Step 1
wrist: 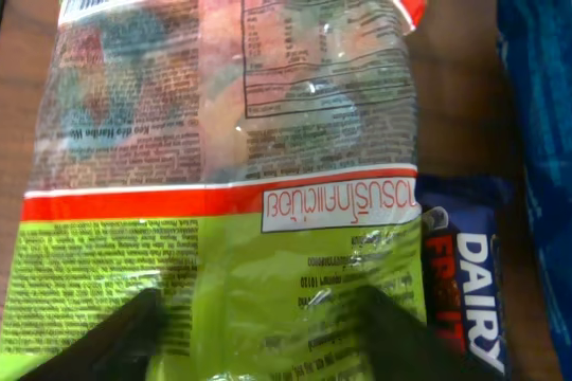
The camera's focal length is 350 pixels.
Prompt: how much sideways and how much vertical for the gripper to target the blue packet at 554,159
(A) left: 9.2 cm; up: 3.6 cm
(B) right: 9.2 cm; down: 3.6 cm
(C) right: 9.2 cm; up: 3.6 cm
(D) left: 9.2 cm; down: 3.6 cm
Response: C

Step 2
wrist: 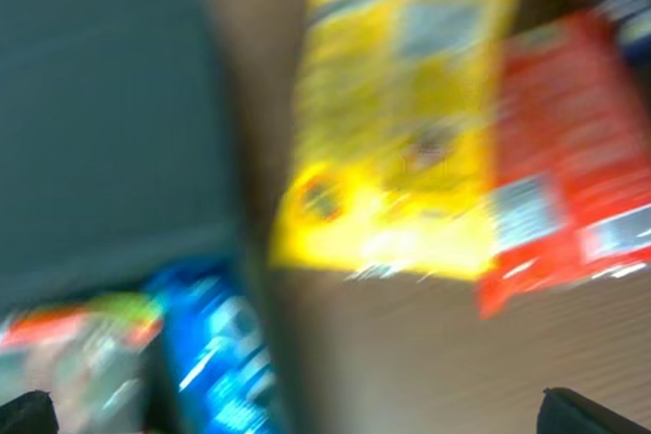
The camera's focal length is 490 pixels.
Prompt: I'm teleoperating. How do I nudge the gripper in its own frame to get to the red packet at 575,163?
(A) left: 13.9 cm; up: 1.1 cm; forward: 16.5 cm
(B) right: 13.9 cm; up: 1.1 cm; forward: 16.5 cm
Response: B

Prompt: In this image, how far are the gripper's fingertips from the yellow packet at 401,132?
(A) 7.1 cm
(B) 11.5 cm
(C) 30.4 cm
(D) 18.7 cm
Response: D

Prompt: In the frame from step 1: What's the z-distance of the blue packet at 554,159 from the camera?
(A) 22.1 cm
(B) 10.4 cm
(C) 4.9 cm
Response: B

